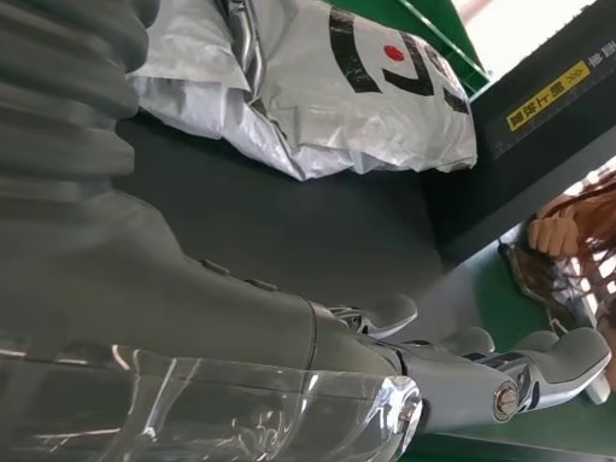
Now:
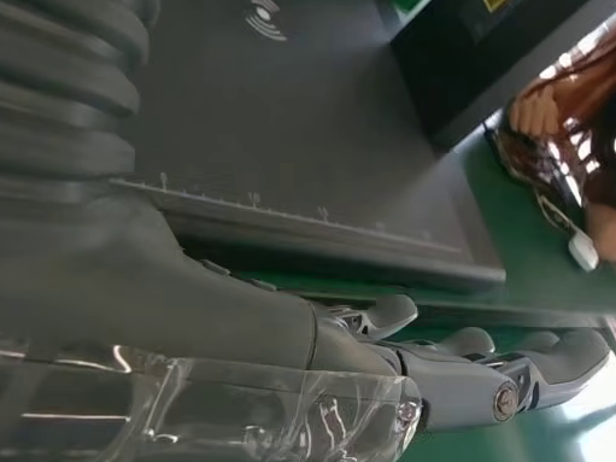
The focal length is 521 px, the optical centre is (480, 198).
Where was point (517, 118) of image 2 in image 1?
[536, 236]
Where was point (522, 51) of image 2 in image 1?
[541, 171]
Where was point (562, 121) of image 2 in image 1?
[582, 240]
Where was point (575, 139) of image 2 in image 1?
[598, 256]
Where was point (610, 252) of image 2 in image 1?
out of view
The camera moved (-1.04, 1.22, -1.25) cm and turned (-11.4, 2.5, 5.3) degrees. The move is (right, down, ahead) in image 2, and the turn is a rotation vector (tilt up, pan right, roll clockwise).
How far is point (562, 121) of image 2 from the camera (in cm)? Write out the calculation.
Same point in image 1: (582, 240)
Lens distortion: small
With the camera's turn undone = (582, 240) rotated by (11.4, -2.5, -5.3) degrees = (558, 128)
Shift in y = 128 - 121 = 7 px, too small to triangulate
Depth by eye: about 84.4 cm
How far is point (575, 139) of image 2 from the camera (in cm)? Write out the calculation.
Same point in image 1: (598, 256)
Lens distortion: small
With the camera's turn undone = (598, 256) rotated by (11.4, -2.5, -5.3) degrees = (574, 142)
Shift in y = 142 - 139 = 3 px, too small to triangulate
Depth by eye: about 90.0 cm
